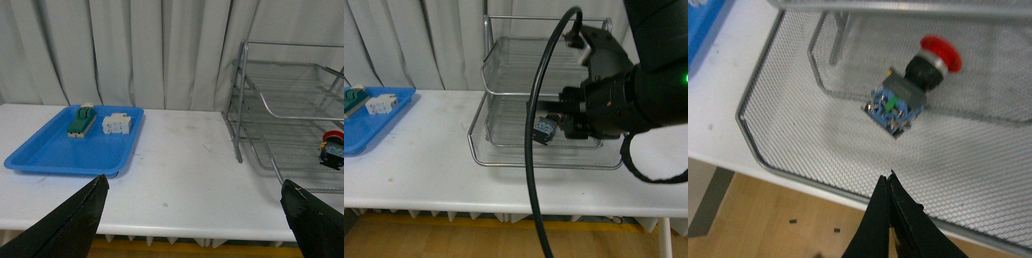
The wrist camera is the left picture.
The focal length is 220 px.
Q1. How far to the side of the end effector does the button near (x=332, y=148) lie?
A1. About 27.8 cm right.

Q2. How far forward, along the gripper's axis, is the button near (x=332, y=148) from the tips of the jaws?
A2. 23.5 cm or so.

